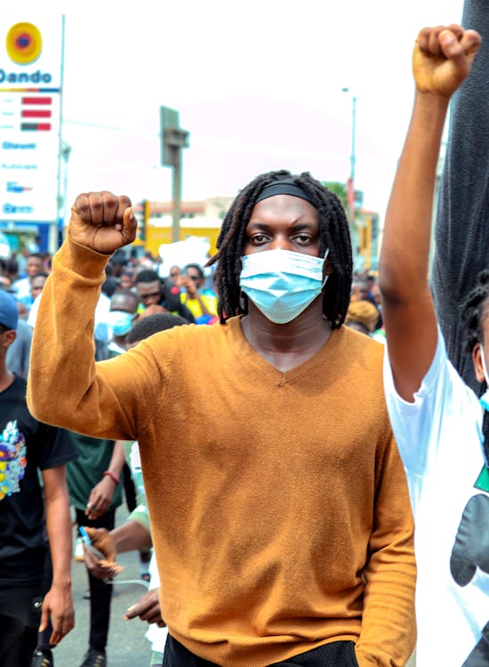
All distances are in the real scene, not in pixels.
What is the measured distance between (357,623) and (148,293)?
217 inches

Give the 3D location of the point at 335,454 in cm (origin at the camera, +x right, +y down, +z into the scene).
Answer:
(22, 30, 278)

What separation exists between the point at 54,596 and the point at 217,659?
1.36m

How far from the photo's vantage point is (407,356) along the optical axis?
2.13 meters

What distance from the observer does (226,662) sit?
277cm

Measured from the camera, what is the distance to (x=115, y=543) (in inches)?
135

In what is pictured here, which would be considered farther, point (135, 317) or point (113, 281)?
point (113, 281)

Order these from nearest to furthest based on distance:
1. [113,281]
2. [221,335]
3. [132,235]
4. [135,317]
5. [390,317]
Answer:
[390,317] → [132,235] → [221,335] → [135,317] → [113,281]

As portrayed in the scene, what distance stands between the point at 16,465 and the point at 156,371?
58.6 inches

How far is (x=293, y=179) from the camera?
10.3 feet

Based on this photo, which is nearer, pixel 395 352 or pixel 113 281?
pixel 395 352

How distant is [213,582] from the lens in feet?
9.09

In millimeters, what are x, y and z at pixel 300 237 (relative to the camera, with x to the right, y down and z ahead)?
(144, -251, 2967)

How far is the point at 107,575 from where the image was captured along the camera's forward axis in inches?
125

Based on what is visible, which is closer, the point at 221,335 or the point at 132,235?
the point at 132,235

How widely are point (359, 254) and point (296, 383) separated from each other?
161 feet

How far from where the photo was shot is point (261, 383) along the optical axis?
2855mm

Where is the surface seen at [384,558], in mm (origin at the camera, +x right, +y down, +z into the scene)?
(355, 570, 2896)

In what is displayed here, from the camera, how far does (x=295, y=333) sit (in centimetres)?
297

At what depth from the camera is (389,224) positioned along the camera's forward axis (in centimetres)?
206

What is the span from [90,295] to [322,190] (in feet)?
2.87

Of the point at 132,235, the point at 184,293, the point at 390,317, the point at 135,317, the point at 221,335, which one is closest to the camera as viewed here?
the point at 390,317

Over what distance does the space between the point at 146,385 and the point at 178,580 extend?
50cm
